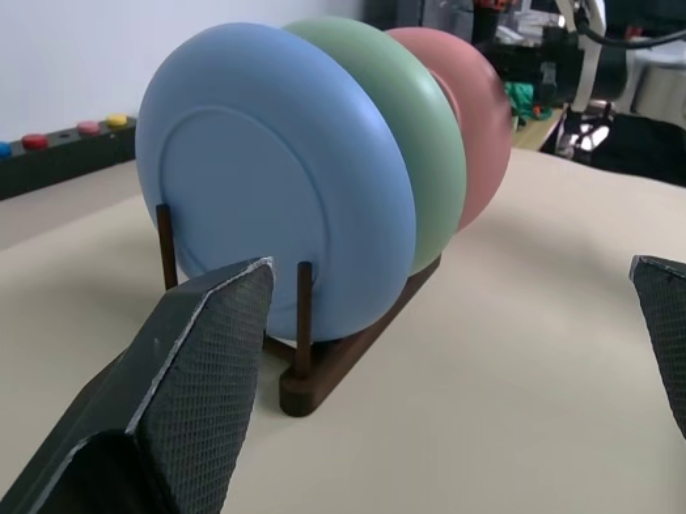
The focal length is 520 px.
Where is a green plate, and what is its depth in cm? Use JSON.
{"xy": [403, 90], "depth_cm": 25.6}
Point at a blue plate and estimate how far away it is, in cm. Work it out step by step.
Pixel: (270, 156)
Endpoints: (195, 36), (357, 330)
Apparent size = √((357 - 195)² + (330 - 36)²) = 336 px
Physical size ≈ 16.0 cm
Depth = focal length · physical size / apparent size = 520 · 16.0 / 336 = 24.8 cm
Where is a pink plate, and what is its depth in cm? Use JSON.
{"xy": [471, 84], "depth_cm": 33.5}
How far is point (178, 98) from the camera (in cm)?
23.3
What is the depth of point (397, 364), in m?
0.312
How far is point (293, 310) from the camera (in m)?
0.264
